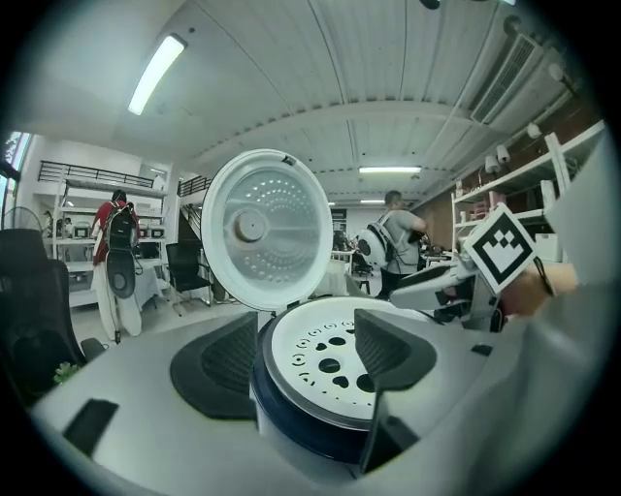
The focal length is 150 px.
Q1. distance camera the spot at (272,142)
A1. About 7.9 ft.

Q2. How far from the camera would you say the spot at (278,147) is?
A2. 8.5 ft from the camera.

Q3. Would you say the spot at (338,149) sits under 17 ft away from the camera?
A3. yes

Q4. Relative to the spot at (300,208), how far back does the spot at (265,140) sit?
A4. Around 6.7 ft deeper.

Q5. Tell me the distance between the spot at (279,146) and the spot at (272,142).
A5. Close to 0.7 ft.

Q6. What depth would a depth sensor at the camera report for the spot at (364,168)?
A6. Roughly 8.6 ft.

